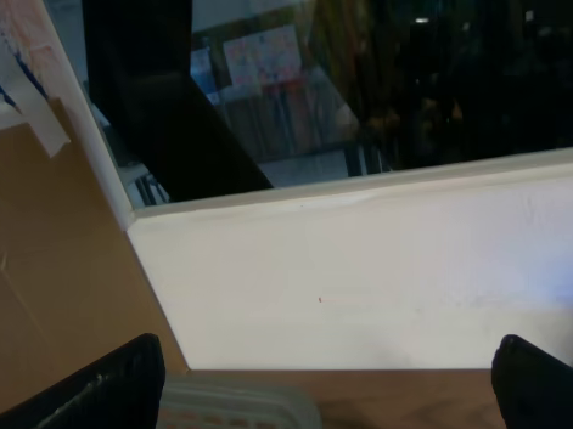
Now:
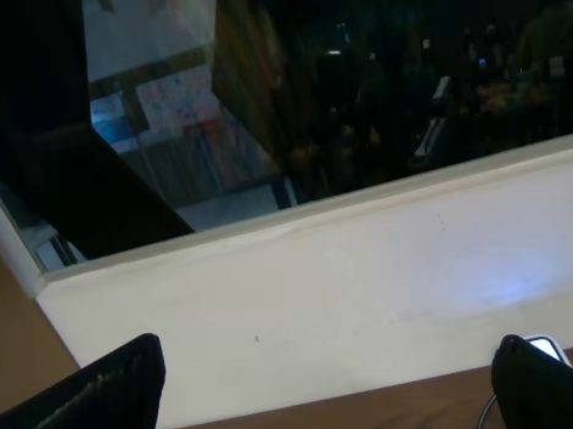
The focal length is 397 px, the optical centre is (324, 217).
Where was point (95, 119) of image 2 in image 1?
[193, 69]
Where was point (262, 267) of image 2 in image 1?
[326, 231]
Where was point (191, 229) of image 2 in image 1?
[270, 184]
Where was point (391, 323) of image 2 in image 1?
[447, 305]
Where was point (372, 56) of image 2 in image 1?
[466, 26]
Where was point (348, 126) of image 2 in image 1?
[429, 100]
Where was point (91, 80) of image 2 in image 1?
[193, 31]
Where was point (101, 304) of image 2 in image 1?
[178, 243]
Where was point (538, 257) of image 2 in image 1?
out of view
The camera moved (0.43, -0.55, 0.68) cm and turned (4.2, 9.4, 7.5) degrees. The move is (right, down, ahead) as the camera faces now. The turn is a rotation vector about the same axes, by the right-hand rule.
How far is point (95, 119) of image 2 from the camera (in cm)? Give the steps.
In image 1: (193, 69)
Lens distortion: small
Corrected for the turn = (193, 69) rotated by (-4.2, -9.4, -7.5) degrees = (102, 115)
Shift in x = 102 − 95 = 7 px, too small to triangulate
Depth by eye ≈ 61.6 cm
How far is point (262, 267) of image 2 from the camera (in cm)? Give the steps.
In image 1: (326, 231)
Lens distortion: small
Corrected for the turn = (326, 231) rotated by (-4.2, -9.4, -7.5) degrees = (264, 265)
Shift in x = 264 − 262 = 2 px, too small to triangulate
Depth by eye ≈ 66.3 cm
